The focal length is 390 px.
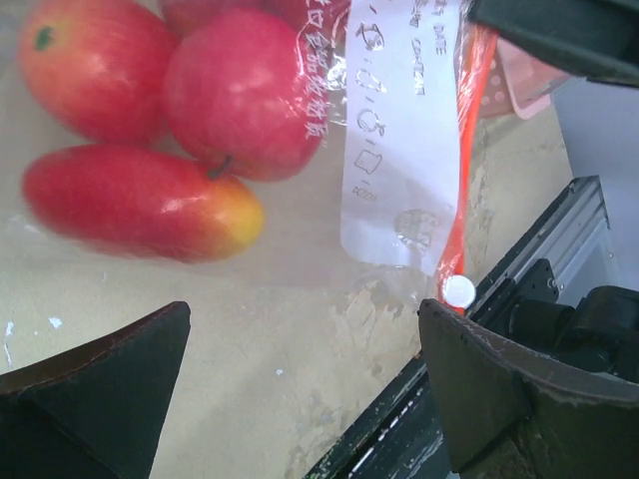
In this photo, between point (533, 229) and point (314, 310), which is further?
point (533, 229)

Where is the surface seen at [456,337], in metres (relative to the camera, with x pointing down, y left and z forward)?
(0.027, -0.037, 0.110)

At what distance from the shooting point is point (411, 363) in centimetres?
41.0

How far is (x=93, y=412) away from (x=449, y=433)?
9.7 centimetres

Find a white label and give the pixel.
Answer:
(399, 130)

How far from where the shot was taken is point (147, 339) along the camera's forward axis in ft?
0.366

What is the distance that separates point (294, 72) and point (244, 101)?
0.024 meters

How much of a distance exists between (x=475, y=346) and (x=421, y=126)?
97mm

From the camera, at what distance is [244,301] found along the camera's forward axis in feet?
0.996

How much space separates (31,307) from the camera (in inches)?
9.03

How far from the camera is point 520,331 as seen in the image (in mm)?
467

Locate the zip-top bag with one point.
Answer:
[300, 249]

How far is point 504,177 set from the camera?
48.8cm

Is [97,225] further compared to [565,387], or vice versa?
[97,225]

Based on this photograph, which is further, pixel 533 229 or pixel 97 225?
pixel 533 229

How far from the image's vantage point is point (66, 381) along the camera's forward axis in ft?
0.251

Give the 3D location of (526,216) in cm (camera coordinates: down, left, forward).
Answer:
(-3.6, -27.3, 52.1)

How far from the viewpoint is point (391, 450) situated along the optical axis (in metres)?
0.393
